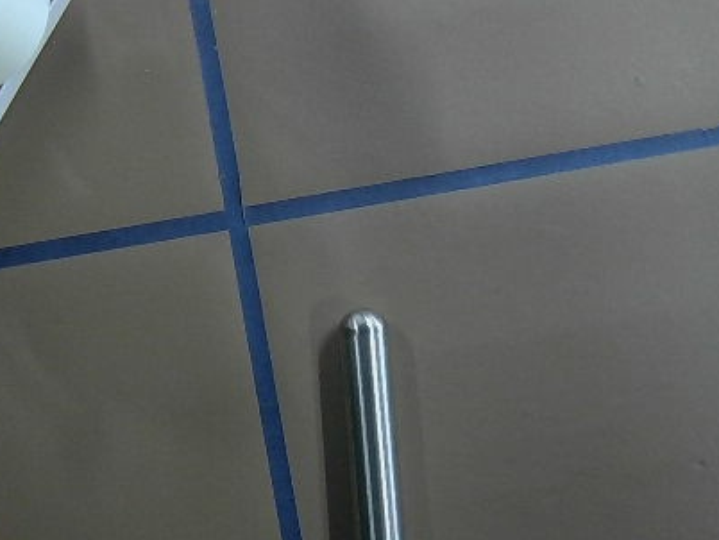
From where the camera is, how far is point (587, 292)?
1.360 feet

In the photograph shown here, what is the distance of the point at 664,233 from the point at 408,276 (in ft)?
0.417

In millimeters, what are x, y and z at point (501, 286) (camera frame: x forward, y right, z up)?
(412, 70, -8)

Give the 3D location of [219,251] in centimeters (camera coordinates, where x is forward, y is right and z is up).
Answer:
(40.5, -6.9, 0.9)

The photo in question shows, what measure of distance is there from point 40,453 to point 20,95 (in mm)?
176

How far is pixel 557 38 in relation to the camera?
0.414 m

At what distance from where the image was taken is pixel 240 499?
0.406 meters

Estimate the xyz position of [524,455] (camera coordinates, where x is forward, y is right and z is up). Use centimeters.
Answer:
(41.3, 8.1, -9.1)

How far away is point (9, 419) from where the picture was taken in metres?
0.400

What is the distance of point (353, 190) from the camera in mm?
409

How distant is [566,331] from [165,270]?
19.9 centimetres

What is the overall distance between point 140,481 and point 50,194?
5.83 inches

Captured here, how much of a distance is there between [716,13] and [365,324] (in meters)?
0.229

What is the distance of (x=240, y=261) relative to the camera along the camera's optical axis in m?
0.406

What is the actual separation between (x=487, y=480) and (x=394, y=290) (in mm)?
104

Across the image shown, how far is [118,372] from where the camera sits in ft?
1.322

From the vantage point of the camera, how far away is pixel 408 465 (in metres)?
0.411

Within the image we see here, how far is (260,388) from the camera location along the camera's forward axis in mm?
407
